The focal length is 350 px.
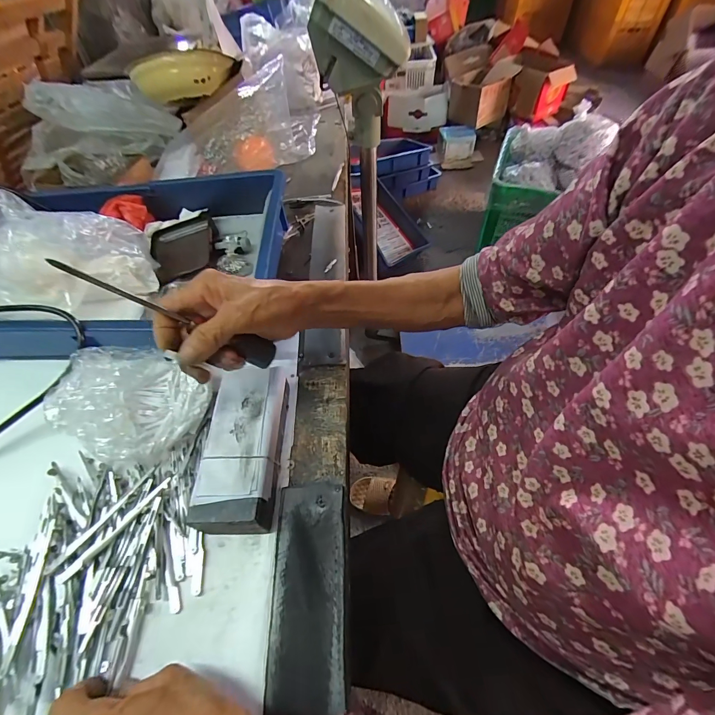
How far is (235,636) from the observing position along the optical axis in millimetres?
263

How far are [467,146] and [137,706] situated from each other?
242.1cm

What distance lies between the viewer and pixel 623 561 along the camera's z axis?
178 millimetres

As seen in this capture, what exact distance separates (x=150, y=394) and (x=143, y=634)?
0.711 feet

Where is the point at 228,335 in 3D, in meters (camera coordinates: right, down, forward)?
(-0.099, -0.017, 0.265)

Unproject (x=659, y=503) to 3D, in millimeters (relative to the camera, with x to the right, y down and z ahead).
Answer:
(156, 75, 179)

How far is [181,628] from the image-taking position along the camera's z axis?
271 mm

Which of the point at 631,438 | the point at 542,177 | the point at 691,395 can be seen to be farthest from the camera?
the point at 542,177

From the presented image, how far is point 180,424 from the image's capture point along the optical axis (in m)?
0.35

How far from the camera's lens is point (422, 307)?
35.4 centimetres

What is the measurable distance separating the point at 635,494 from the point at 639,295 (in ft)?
0.36

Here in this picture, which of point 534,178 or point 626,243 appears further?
point 534,178

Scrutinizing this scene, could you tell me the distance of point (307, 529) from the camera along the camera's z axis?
29.9cm

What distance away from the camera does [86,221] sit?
42.2 centimetres

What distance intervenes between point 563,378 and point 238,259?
431mm

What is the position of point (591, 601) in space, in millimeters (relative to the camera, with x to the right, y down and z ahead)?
(145, 151, 214)

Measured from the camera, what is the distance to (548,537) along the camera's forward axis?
0.775ft

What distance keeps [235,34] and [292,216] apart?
3.770ft

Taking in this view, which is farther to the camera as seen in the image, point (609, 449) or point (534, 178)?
point (534, 178)

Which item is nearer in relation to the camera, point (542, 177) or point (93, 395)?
point (93, 395)

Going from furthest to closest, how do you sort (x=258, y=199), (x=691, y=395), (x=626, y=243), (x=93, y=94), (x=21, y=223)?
(x=93, y=94) > (x=258, y=199) > (x=21, y=223) > (x=626, y=243) > (x=691, y=395)

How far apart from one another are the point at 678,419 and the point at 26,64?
6.196 feet

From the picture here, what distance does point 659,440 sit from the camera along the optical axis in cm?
16.7
